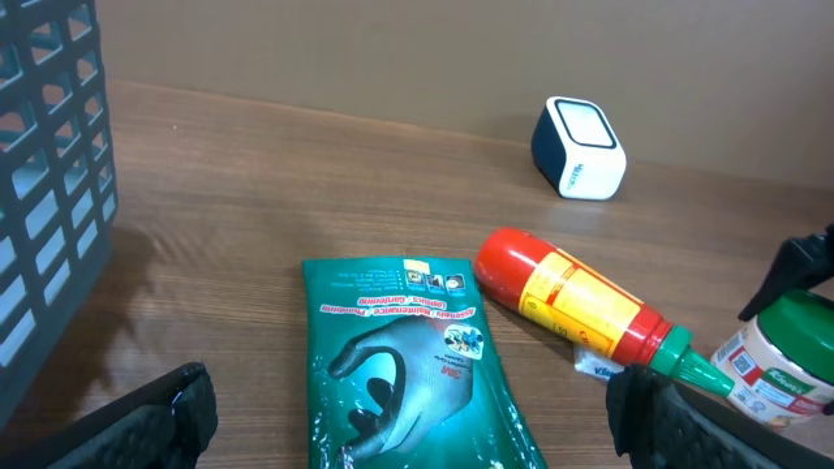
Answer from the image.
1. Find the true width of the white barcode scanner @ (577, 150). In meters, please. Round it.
0.12m or so.
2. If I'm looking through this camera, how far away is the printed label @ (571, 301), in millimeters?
Close to 297mm.
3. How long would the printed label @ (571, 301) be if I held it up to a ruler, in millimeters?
72mm, roughly.
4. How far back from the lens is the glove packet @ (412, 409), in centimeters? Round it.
Its depth is about 24cm.
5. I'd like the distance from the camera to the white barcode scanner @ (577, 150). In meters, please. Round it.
About 0.51m.
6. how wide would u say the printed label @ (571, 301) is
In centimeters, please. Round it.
Maybe 5cm.
